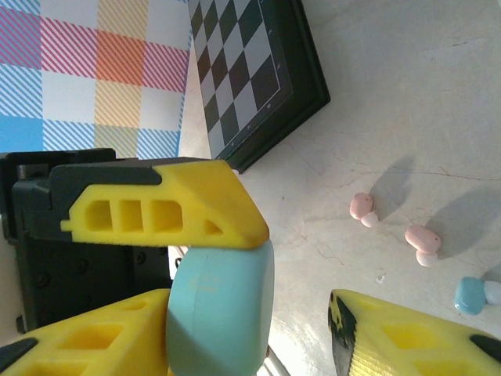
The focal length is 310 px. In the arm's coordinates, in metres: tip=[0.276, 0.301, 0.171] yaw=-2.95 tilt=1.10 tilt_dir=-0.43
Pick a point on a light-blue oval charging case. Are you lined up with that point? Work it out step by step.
Light-blue oval charging case: pixel (223, 313)
Where the gripper would land if lowered vertically: (251, 305)
Error right in the picture ≈ 0.007 m, ignoring height (the point only appears left of the landing spot because of the viewpoint)
Error up in the picture ≈ 0.002 m
Picture right, in the arm's axes = (cos(yaw), sin(yaw)) = (cos(-2.95), sin(-2.95)) = (-0.982, -0.190)
Picture up, in the arm's axes = (-sin(yaw), cos(yaw)) = (0.190, -0.982)
Move = error right · picture right + error up · picture up = 0.007 · (-0.982, -0.190) + 0.002 · (0.190, -0.982) = (-0.006, -0.003) m
Goal = tip + move = (0.276, 0.301) + (-0.006, -0.003) = (0.270, 0.298) m
Distance to move = √((-0.006)² + (-0.003)²) = 0.007 m
Lined up (within 0.02 m)? 0.007 < 0.02, so yes
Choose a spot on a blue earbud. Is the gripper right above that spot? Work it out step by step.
Blue earbud: pixel (470, 295)
Where the gripper would land if lowered vertically: (251, 305)
Error right in the picture ≈ -0.005 m, ignoring height (the point only appears right of the landing spot because of the viewpoint)
Error up in the picture ≈ -0.019 m, ignoring height (the point only appears above the landing spot because of the viewpoint)
Picture right, in the arm's axes = (cos(yaw), sin(yaw)) = (cos(-2.95), sin(-2.95)) = (-0.982, -0.190)
Picture up, in the arm's axes = (-sin(yaw), cos(yaw)) = (0.190, -0.982)
Move = error right · picture right + error up · picture up = -0.005 · (-0.982, -0.190) + (-0.019) · (0.190, -0.982) = (0.001, 0.020) m
Goal = tip + move = (0.276, 0.301) + (0.001, 0.020) = (0.277, 0.321) m
Distance to move = √(0.001² + 0.020²) = 0.02002 m
Lined up (within 0.02 m)? 0.02002 ≥ 0.02, so no
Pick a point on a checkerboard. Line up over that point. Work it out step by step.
Checkerboard: pixel (250, 70)
Where the gripper would land if lowered vertically: (251, 305)
Error right in the picture ≈ -0.181 m
Error up in the picture ≈ 0.179 m
Picture right, in the arm's axes = (cos(yaw), sin(yaw)) = (cos(-2.95), sin(-2.95)) = (-0.982, -0.190)
Picture up, in the arm's axes = (-sin(yaw), cos(yaw)) = (0.190, -0.982)
Move = error right · picture right + error up · picture up = -0.181 · (-0.982, -0.190) + 0.179 · (0.190, -0.982) = (0.212, -0.141) m
Goal = tip + move = (0.276, 0.301) + (0.212, -0.141) = (0.488, 0.160) m
Distance to move = √(0.212² + (-0.141)²) = 0.255 m
Lined up to begin with (within 0.02 m)? 0.255 ≥ 0.02, so no
